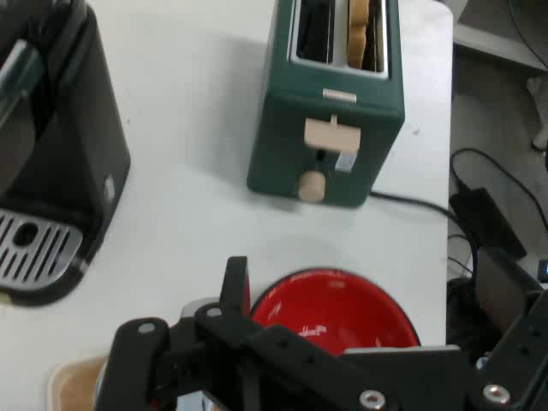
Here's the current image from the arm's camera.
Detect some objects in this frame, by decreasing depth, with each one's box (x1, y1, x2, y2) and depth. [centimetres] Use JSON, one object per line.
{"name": "black power adapter", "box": [450, 188, 527, 259], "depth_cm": 131.2}
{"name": "red bowl", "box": [252, 269, 420, 354], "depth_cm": 50.4}
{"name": "bread slice", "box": [348, 0, 370, 68], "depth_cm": 47.6}
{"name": "green toaster", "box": [247, 0, 405, 207], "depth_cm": 45.0}
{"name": "black coffee machine", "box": [0, 0, 130, 305], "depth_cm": 43.4}

